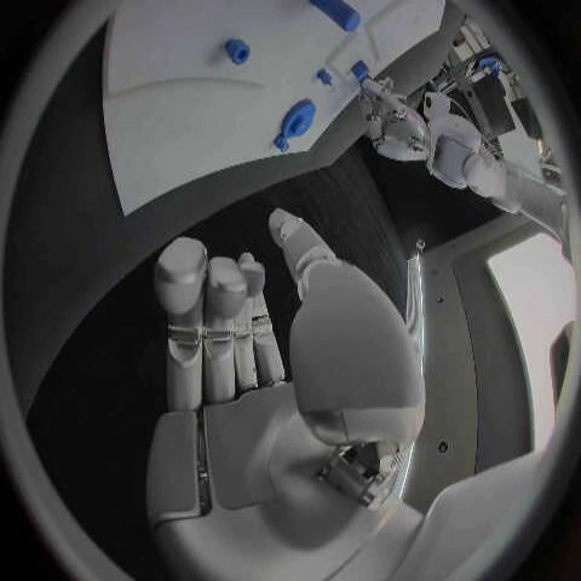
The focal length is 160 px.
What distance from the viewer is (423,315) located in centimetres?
131.1

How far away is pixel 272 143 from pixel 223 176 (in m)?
0.092

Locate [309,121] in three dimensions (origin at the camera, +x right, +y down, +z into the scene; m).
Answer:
(0.036, -0.209, 0.200)

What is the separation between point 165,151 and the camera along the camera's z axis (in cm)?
10.2

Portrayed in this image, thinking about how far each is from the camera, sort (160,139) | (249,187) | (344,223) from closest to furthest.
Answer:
(160,139), (249,187), (344,223)

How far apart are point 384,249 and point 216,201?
197.3 centimetres

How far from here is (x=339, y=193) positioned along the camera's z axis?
4.447 ft

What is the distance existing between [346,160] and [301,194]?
972mm

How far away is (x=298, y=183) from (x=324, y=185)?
306 mm

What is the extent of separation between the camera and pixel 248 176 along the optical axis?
0.283 metres

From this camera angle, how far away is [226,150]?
0.169 meters

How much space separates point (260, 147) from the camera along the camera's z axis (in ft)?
0.704

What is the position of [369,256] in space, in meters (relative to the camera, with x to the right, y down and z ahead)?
(0.846, -0.272, 1.498)

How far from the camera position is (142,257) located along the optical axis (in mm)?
196

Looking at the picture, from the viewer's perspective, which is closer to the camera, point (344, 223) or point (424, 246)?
point (344, 223)

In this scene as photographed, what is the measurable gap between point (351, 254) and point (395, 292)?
94.3 centimetres

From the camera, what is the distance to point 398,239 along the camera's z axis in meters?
2.107

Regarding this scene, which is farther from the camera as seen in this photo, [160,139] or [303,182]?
[303,182]

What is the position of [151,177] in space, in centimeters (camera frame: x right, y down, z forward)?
(-13.0, -8.7, 11.1)

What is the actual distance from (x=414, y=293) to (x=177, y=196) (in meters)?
2.301

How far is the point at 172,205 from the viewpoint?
0.179 m

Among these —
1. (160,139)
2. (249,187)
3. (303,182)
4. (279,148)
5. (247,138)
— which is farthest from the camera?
(303,182)

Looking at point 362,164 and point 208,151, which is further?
point 362,164
